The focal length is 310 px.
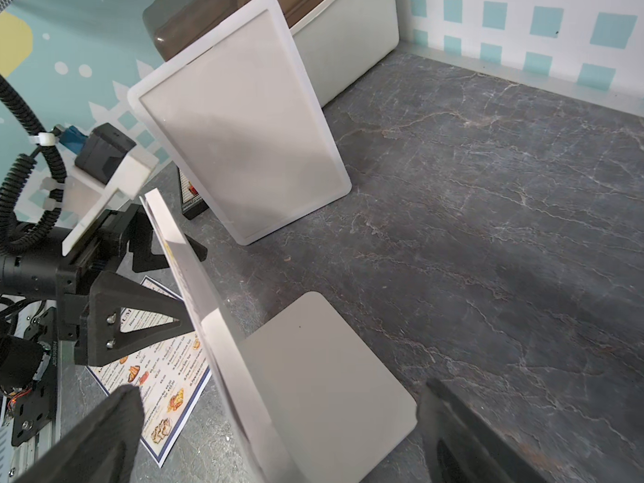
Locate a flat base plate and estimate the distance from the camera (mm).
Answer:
[317, 385], 303 mm

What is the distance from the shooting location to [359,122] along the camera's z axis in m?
0.461

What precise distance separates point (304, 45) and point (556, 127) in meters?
0.304

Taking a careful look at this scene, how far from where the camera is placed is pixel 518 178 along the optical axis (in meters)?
0.342

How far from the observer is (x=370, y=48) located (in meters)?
0.481

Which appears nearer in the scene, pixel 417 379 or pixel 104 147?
pixel 104 147

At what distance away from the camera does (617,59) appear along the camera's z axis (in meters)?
0.360

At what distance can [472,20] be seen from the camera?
1.452ft

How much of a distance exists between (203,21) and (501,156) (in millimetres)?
366

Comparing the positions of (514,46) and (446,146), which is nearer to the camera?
(446,146)

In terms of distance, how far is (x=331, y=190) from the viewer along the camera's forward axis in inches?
15.45

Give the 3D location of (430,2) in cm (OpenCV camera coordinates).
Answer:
(15.2, -32.4, 46.9)

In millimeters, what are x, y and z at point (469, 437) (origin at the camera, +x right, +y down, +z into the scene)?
(33, 42, 78)

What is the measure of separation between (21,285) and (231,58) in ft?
0.814

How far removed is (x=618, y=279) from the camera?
276 millimetres

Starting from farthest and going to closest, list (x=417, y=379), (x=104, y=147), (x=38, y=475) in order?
(x=417, y=379) > (x=104, y=147) > (x=38, y=475)

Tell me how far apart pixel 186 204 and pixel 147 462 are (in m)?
0.329

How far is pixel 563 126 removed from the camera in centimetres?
35.4
